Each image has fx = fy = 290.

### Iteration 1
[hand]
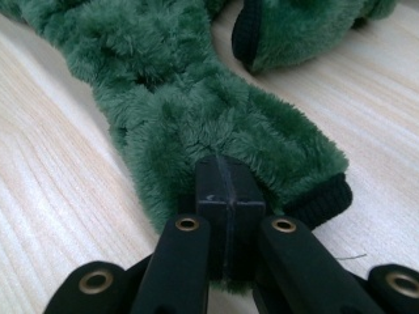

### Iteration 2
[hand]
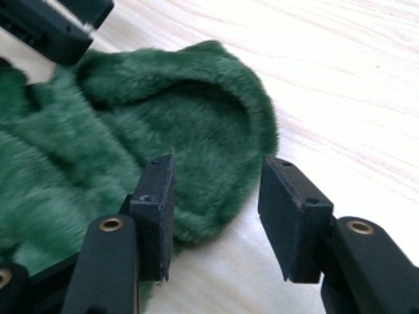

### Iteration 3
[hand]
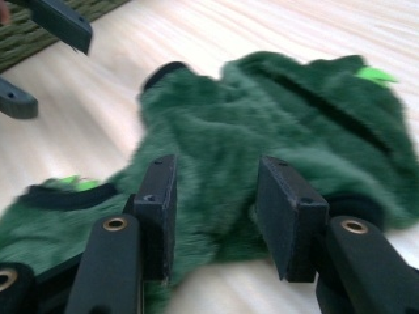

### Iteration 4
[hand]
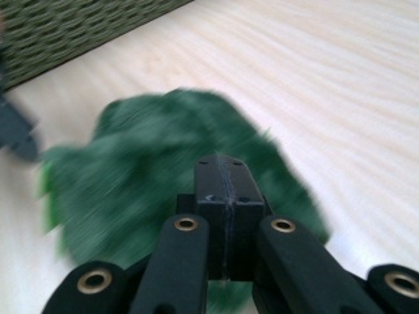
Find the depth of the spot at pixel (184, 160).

162 mm

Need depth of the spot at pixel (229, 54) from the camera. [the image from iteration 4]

315 mm

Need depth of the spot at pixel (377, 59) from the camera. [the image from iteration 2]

190 mm

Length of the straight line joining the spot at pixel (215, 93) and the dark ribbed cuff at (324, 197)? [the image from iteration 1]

47 mm

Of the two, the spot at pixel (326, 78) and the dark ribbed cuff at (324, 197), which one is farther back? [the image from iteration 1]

The spot at pixel (326, 78)

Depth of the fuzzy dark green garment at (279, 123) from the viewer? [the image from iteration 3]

169 mm

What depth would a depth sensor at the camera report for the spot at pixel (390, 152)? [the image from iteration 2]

161 mm

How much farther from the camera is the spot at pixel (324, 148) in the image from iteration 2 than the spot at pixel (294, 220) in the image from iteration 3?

91 mm

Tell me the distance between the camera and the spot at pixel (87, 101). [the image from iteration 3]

247 mm

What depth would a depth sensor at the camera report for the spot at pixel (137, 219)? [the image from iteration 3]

68 mm

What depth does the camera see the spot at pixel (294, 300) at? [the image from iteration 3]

149 mm

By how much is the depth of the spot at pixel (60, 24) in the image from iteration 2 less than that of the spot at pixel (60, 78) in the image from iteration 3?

140 mm

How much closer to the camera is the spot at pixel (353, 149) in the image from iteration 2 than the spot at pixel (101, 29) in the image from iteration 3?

144 mm

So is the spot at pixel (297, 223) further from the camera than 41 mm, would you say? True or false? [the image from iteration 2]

True

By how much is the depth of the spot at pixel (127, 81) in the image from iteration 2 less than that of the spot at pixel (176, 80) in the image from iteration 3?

37 mm

